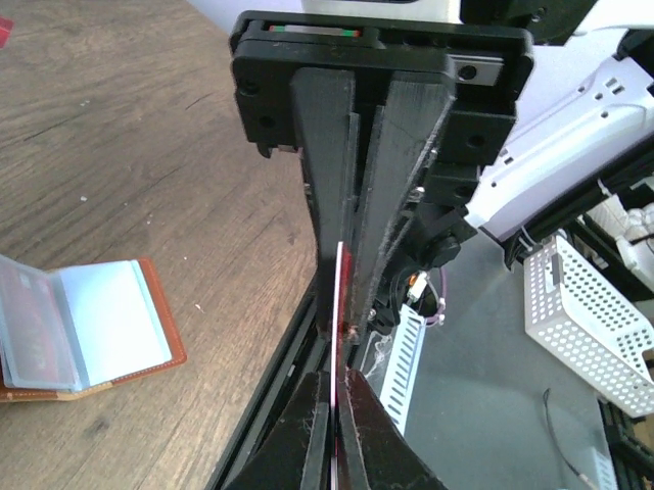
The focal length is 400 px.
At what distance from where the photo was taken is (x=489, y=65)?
128 mm

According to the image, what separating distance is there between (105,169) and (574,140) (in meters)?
0.45

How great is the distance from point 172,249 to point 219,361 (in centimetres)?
11.8

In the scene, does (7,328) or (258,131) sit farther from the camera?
(7,328)

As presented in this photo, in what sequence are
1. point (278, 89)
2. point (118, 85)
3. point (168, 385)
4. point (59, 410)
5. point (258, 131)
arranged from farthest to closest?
point (118, 85)
point (168, 385)
point (59, 410)
point (258, 131)
point (278, 89)

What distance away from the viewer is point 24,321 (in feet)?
0.82

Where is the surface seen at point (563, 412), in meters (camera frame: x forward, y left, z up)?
(0.599, -0.351, -0.249)

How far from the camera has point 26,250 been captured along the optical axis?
31.0cm

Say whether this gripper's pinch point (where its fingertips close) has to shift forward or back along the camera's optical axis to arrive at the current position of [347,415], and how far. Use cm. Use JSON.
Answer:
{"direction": "back", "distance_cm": 2.6}

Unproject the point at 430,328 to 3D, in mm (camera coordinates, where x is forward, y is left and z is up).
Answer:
(536, -133, -107)

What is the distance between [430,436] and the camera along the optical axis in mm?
433

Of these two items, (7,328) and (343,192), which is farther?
(7,328)

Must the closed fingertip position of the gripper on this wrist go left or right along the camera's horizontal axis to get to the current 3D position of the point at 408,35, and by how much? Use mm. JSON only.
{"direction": "right", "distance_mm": 24}

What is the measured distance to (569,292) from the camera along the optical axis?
0.80 metres

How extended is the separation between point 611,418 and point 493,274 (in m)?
0.30

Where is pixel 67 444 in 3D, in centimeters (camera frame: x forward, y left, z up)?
(26.0, 17.3, -12.9)

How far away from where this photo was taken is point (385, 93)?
127 millimetres

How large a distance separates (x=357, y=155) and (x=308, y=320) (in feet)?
1.07

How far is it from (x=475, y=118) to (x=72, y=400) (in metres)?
0.31

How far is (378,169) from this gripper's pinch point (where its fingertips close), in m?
0.06

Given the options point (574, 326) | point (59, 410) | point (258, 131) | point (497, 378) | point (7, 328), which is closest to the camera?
point (258, 131)

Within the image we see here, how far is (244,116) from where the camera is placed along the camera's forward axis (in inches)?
5.85

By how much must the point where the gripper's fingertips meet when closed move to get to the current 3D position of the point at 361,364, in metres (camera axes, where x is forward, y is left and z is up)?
(0.336, -0.032, -0.091)

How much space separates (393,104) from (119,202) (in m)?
0.34

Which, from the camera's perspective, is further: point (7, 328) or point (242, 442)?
point (242, 442)

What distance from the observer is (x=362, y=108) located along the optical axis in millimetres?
134

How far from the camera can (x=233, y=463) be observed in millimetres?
310
